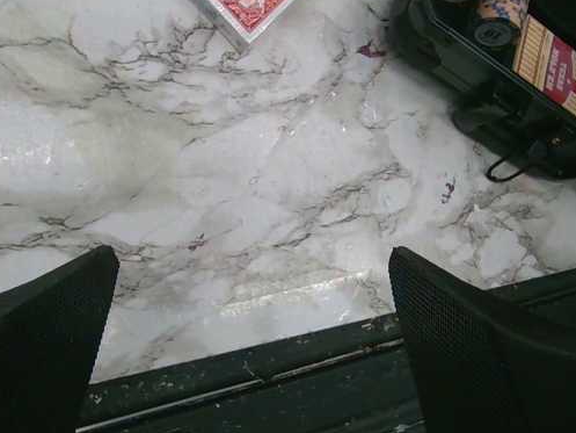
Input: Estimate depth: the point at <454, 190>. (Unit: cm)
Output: 39.3 cm.
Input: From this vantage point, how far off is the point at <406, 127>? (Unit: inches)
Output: 14.7 in.
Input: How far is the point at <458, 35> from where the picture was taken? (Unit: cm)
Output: 30.7 cm.
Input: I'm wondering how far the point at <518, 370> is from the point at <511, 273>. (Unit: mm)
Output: 381 mm.
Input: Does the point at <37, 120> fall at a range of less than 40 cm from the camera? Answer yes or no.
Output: Yes.
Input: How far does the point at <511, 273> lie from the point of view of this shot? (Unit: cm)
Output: 41.9 cm.
